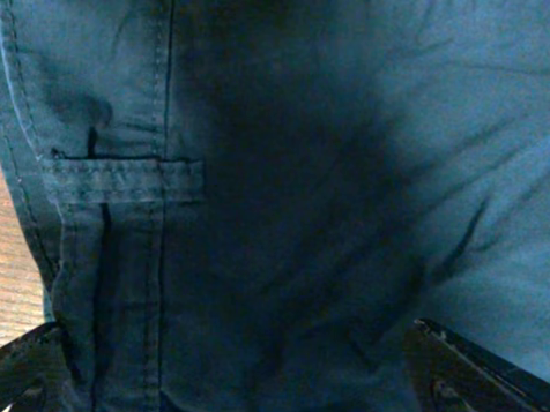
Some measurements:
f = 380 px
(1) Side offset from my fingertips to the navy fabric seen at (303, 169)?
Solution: Right by 2.6 centimeters
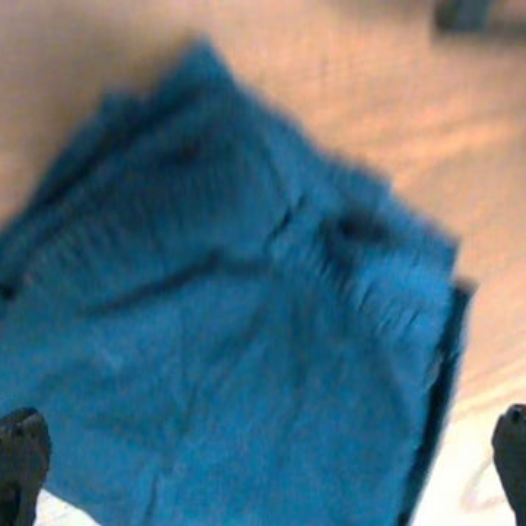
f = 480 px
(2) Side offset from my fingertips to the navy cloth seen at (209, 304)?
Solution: Left by 4.0 centimeters
